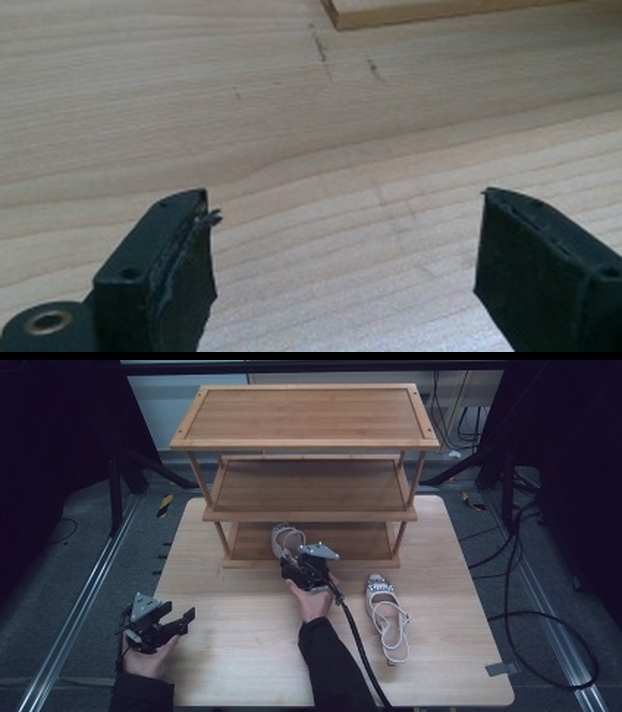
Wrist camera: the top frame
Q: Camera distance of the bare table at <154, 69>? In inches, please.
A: 8.7 inches, roughly.
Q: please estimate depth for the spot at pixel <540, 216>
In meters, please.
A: Roughly 0.089 meters from the viewpoint.
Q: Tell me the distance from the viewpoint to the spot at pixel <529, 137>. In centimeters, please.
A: Somewhere near 20.6 centimeters.
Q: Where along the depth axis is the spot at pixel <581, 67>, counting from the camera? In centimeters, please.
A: Roughly 23.8 centimeters.
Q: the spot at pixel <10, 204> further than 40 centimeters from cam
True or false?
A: false
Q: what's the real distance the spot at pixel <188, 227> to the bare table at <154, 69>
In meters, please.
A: That's roughly 0.153 meters.
